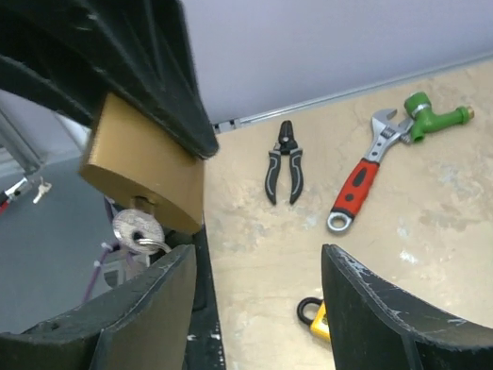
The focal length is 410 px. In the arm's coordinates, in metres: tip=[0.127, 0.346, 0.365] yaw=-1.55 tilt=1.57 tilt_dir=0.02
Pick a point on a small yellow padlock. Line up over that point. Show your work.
Small yellow padlock: at (317, 324)
Spot straight below the gripper: below the picture
Gap right in the picture: about 0.014 m
Gap up in the picture: about 0.118 m
Picture right, in the arm's axes = (cos(yaw), sin(yaw)) = (cos(-1.55), sin(-1.55)) = (0.021, -1.000)
Picture up, in the arm's axes = (-sin(yaw), cos(yaw)) = (1.000, 0.021)
Move = gap right * picture right + gap up * picture up = 0.014 * (0.021, -1.000) + 0.118 * (1.000, 0.021) = (0.118, -0.012) m
New position = tip + move = (0.127, 0.346) + (0.118, -0.012) = (0.245, 0.334) m
Distance to move = sqrt(0.118^2 + (-0.012)^2) = 0.119 m
Lined up before moving (within 0.02 m)? 0.119 >= 0.02, so no
